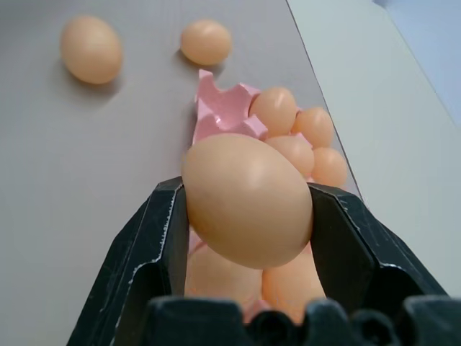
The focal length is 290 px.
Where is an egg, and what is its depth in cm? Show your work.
Position in the image: (91, 52)
Edges: (91, 16), (91, 83)
Apparent span = 83 - 16 = 67 px
Real span ~ 4.5 cm
Depth = focal length * real span / apparent span = 290 * 4.5 / 67 = 19.5 cm
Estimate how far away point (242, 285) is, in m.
0.138
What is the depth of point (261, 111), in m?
0.241
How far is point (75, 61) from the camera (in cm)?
18.7
